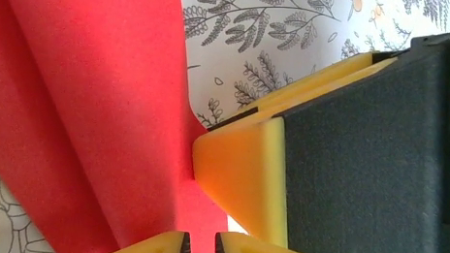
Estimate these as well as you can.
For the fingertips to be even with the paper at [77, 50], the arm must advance 0.7 inches.
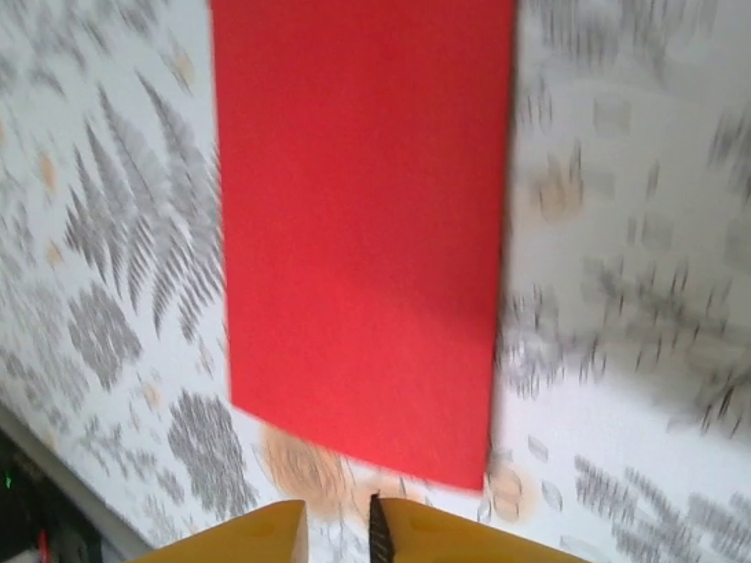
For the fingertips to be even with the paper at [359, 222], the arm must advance 2.6 inches.
